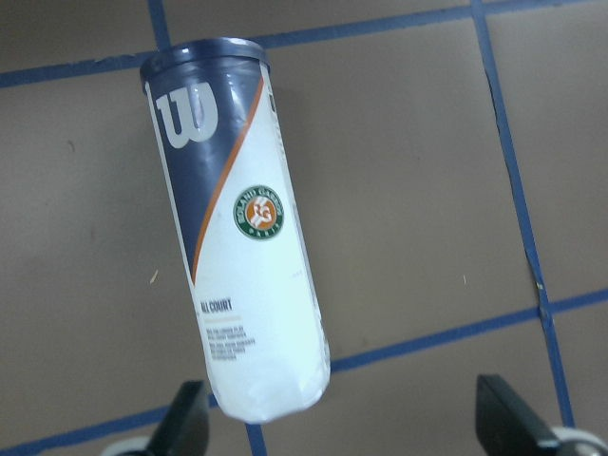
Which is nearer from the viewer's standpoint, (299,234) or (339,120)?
(299,234)

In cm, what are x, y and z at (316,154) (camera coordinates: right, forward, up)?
(0.8, 31.7, 5.4)

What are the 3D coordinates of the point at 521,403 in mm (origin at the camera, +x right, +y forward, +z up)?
(61, 124, -49)

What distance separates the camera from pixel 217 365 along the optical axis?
0.25 m

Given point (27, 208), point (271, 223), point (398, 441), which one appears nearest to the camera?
point (271, 223)

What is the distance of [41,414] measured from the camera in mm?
283

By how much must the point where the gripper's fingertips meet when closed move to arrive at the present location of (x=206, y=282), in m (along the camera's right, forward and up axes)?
(-0.066, 0.081, 0.029)

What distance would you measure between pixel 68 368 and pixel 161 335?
0.06 meters

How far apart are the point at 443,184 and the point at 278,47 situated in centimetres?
15.7

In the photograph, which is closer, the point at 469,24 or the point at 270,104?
the point at 270,104

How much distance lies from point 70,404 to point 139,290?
85 mm

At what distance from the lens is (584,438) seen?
0.34 meters

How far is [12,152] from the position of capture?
28.4cm

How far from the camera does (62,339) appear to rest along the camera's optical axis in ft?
0.94

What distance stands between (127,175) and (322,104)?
0.471 feet

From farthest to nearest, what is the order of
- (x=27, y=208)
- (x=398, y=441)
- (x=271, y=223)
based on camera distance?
1. (x=398, y=441)
2. (x=27, y=208)
3. (x=271, y=223)

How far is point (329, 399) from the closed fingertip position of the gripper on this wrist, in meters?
0.17

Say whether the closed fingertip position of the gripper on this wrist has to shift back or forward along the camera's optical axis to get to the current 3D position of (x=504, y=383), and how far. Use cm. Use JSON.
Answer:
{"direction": "back", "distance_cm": 2.3}

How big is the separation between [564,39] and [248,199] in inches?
11.84

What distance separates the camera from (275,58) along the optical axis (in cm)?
31.3

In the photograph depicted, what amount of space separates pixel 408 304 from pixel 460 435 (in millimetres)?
108

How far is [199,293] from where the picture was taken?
24.7cm

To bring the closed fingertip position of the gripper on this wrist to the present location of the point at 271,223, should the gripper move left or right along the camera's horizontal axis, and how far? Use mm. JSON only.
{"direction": "left", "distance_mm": 30}

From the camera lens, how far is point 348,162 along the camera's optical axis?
0.32 meters

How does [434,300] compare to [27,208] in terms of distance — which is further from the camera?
[434,300]

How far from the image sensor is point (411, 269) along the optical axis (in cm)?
32.7

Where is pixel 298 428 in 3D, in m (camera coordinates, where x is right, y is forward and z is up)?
(-0.004, 0.311, -0.141)
